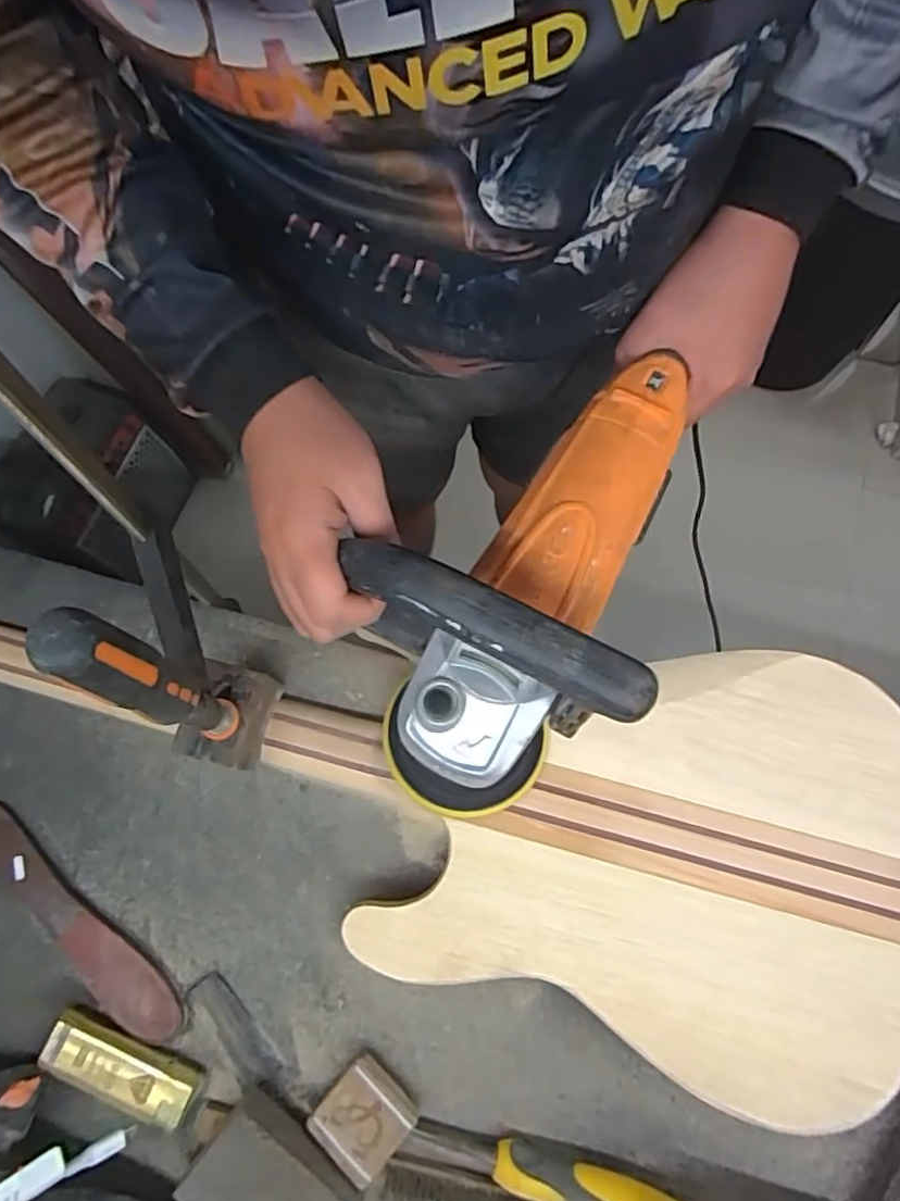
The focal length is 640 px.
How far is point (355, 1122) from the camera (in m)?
0.42
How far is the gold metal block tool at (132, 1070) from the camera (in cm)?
44.7
